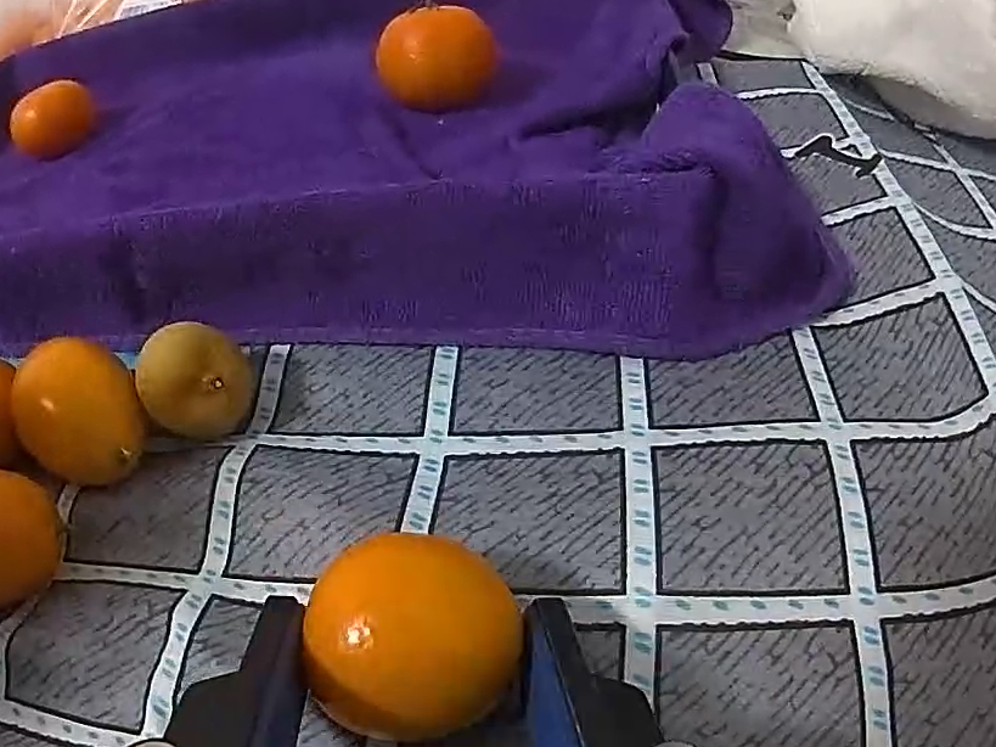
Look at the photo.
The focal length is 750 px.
Give your best guess for how wide the small orange at (409, 619) is.
[a] 7.0 centimetres
[b] 3.2 centimetres
[b] 3.2 centimetres

Which of the towel at (530, 213) and the small orange at (409, 619) is the camera farther from?
[a] the towel
[b] the small orange
[a] the towel

What distance is there between the small orange at (409, 619) and the towel at (530, 213)?
[a] 9.2 centimetres
[b] 4.4 centimetres
[c] 40.9 centimetres
[d] 19.4 centimetres
[a] 9.2 centimetres

